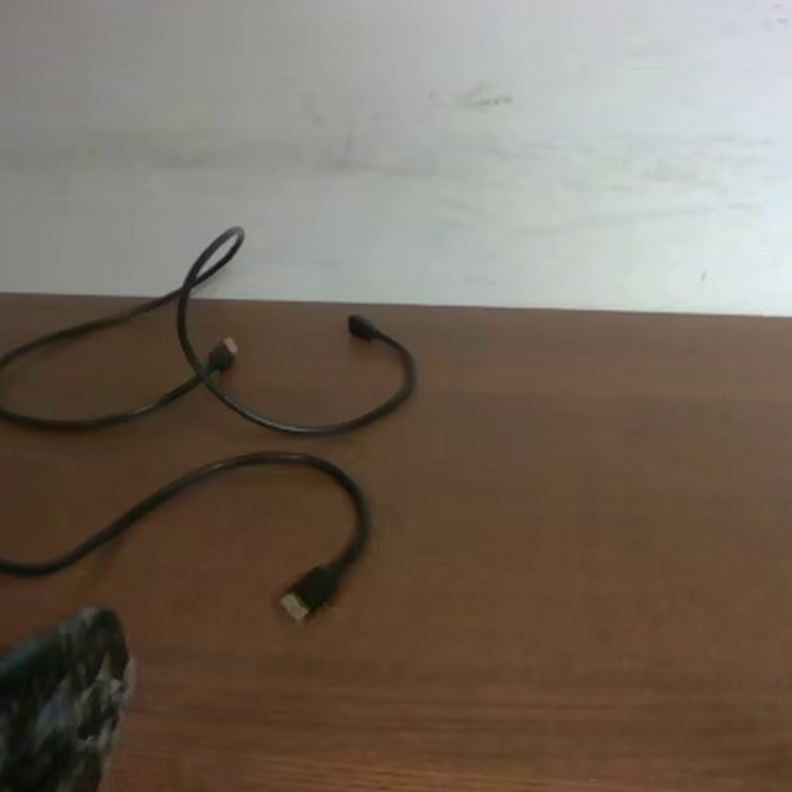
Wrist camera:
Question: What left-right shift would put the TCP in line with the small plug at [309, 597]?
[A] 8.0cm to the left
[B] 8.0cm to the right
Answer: [A]

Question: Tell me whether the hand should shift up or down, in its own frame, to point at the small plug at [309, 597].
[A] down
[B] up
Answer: [A]

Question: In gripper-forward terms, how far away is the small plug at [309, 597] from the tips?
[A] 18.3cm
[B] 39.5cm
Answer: [A]

